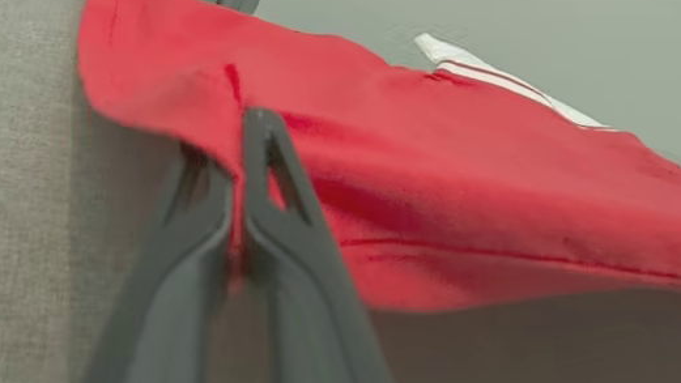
Calculate the distance from the surface at column 26, row 294 to the surface at column 514, row 52. Roughly is fine.
0.75 m
The surface at column 25, row 235 is how far from the surface at column 101, row 143? Roughly is fine.
0.06 m
Report the depth value at the surface at column 101, row 143. Roughly is fine.
0.24 m
Depth estimate for the surface at column 25, row 235, please. Roughly is fine.
0.19 m
From the camera's point of view, is the surface at column 435, row 8 or the surface at column 26, row 294 farther away?
The surface at column 435, row 8
